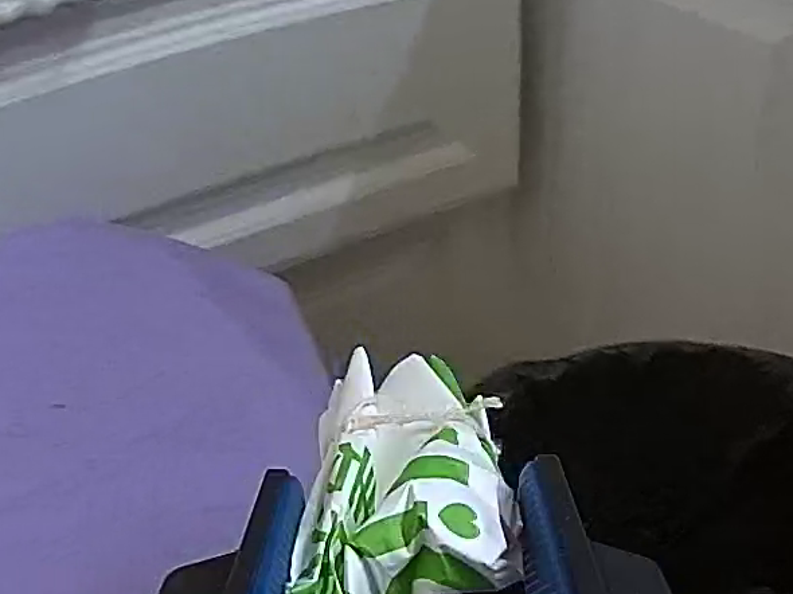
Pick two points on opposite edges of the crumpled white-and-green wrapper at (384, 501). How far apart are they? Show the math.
Actual size ≈ 2.9 cm
Edges: (311, 486), (513, 529)
Size in the image = √((513 - 311)² + (529 - 486)²) = 207 px
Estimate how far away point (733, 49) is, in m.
0.532
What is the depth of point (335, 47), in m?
0.612
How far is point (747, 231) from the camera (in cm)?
58.3
